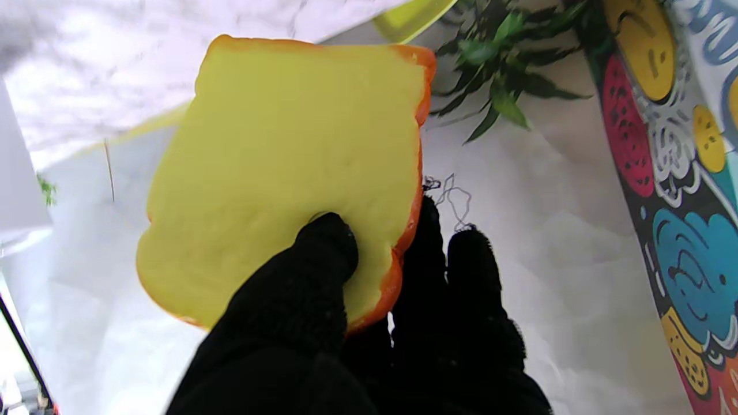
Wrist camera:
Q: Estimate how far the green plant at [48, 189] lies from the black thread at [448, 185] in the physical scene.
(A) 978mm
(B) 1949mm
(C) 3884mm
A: A
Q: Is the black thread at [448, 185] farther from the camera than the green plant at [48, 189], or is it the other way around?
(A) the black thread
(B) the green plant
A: B
